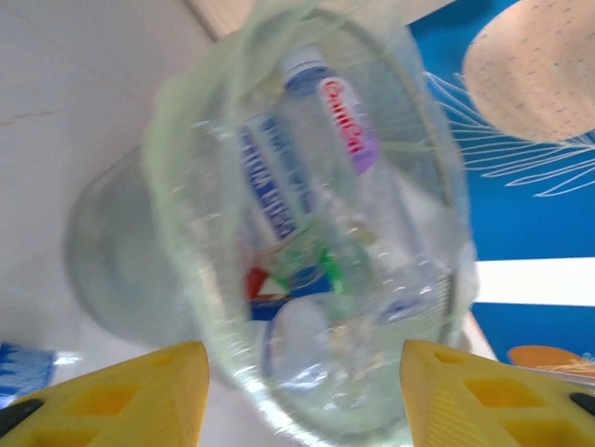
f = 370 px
Q1. How far into the scene is the red-lettered label at pixel [348, 117], counting from the camera? Round it. Write numbers in words.
A1. Twenty-two centimetres.

Q2. depth from camera for the point at [291, 425]
Round it. Write numbers in words.
A2. Sixteen centimetres.

Q3. Compared with the point at [231, 45], is the point at [416, 361] farther from the camera? Return a boolean.
A3. False

